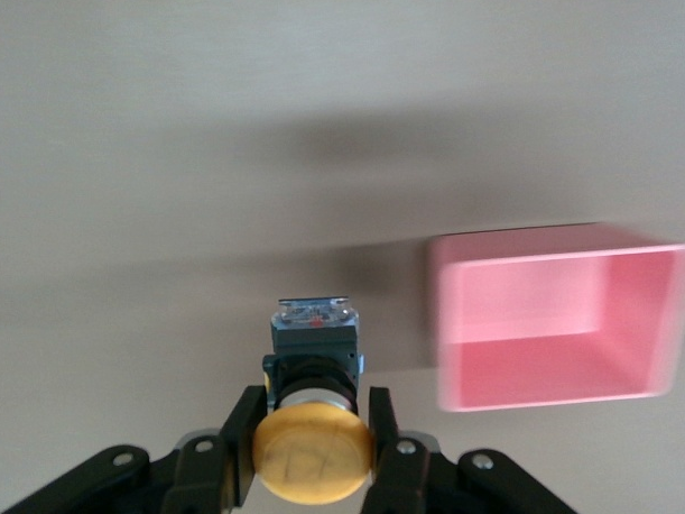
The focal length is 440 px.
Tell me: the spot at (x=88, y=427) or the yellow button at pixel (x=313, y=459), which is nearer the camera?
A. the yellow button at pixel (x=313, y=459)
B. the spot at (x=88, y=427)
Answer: A
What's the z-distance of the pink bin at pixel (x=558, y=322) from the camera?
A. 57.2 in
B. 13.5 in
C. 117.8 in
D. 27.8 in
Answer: B
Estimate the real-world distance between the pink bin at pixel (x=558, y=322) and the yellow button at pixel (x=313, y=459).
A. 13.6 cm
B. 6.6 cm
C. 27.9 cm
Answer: C
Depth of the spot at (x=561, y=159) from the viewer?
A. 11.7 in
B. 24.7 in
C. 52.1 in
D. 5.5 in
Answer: A
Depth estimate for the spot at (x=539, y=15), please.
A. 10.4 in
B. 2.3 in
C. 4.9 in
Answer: A
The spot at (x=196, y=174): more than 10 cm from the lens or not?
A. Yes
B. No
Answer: A
